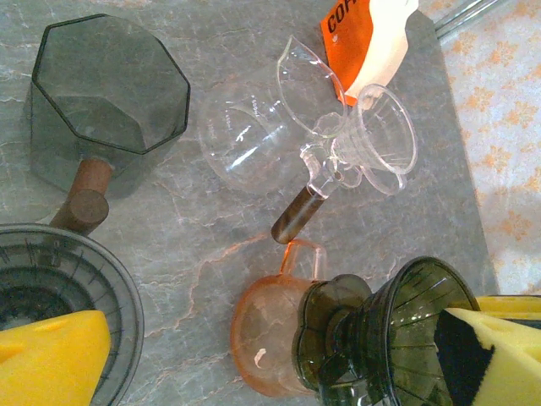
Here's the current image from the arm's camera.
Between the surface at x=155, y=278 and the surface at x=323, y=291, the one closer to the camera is the surface at x=323, y=291.
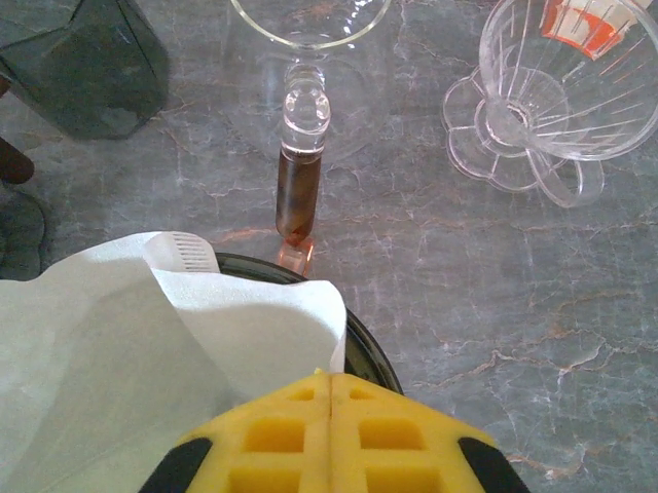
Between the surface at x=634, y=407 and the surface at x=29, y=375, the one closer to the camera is the surface at x=29, y=375.
